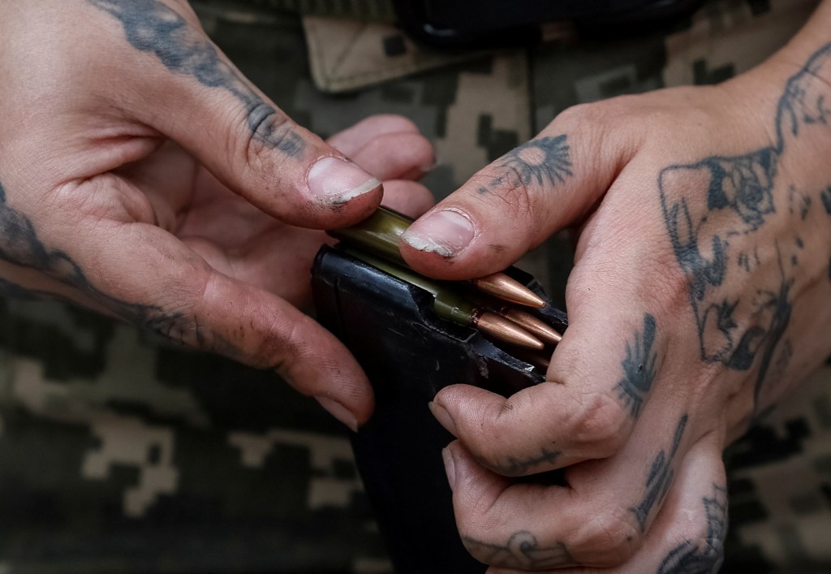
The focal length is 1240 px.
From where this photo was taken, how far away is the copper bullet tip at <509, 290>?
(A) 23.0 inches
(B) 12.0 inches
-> (B) 12.0 inches
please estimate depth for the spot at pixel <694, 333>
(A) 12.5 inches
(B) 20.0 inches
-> (A) 12.5 inches
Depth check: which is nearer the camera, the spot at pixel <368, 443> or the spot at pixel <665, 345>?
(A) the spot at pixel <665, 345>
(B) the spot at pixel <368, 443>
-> (A) the spot at pixel <665, 345>
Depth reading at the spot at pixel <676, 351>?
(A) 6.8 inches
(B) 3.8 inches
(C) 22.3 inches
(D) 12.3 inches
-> (D) 12.3 inches
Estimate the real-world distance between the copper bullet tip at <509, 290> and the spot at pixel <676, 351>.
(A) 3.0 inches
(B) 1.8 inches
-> (B) 1.8 inches
